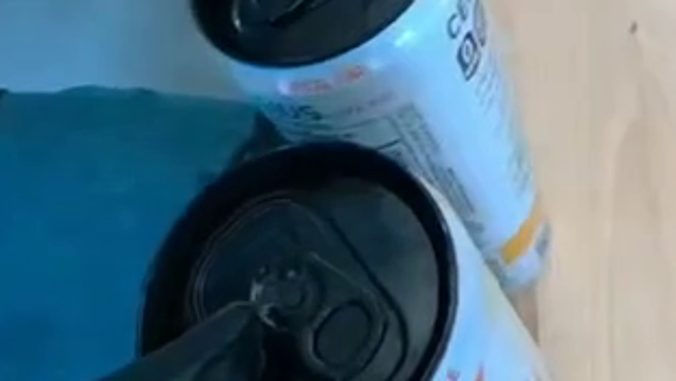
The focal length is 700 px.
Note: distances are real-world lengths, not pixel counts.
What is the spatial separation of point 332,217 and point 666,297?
0.531 feet

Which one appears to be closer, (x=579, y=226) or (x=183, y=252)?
(x=183, y=252)

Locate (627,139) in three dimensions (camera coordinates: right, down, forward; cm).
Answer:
(10.7, -1.9, 25.0)

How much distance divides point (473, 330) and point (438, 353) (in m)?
0.011

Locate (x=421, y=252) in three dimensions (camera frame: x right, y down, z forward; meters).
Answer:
(0.012, 0.009, 0.101)

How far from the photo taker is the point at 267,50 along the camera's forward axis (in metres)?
0.129

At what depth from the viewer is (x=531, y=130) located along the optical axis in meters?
0.267

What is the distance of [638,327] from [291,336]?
16.3 centimetres

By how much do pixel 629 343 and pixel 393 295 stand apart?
0.155 meters

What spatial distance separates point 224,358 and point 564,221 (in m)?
0.185

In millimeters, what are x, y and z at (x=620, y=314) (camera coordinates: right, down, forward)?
(96, 42, 225)

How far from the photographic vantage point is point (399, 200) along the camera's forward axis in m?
0.105

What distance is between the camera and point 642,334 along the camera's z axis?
22.0 cm

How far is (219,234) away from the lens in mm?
113

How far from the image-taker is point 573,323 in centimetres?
23.0

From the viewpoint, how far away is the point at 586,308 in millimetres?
231

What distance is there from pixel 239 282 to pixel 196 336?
0.016 m

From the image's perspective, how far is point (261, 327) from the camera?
103 mm

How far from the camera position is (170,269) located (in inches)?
4.43

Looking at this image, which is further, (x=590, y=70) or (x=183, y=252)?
(x=590, y=70)
